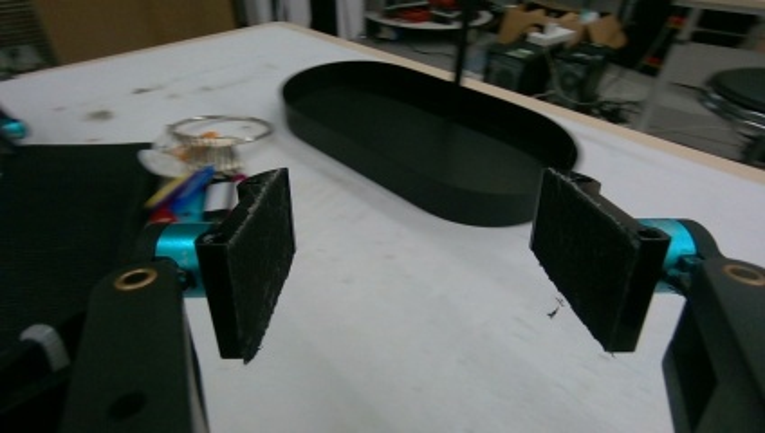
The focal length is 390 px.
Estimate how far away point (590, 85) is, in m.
1.63
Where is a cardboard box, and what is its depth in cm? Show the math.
Pixel: (603, 27)
Opposite edges: (503, 23), (621, 29)
Apparent size = √((621 − 503)² + (29 − 23)²) = 118 px
Actual size ≈ 68.7 cm
Depth = focal length × actual size / apparent size = 390 × 68.7 / 118 = 227.1 cm
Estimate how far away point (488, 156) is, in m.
0.35
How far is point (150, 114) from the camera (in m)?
0.40
